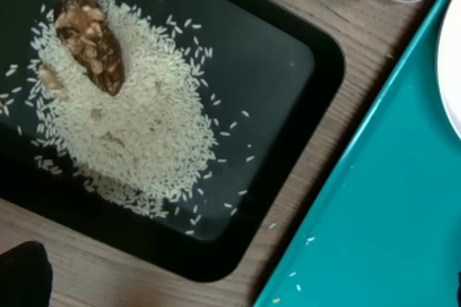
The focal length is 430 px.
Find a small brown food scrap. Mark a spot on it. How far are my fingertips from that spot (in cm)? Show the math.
Where the fingertips would meet: at (252, 265), depth ≈ 9.5 cm
Small brown food scrap: at (87, 36), depth ≈ 26.3 cm
Ahead = object depth − fingertip depth = 26.3 − 9.5 = 16.8 cm
Right of the fingertips ≈ -10.4 cm
Down from the fingertips ≈ -8.2 cm
Distance = √(ahead² + right² + down²) = √(16.8² + (-10.4)² + (-8.2)²) = 21.4 cm
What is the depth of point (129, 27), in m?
0.283
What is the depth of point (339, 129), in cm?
31.7
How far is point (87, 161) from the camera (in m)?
0.298
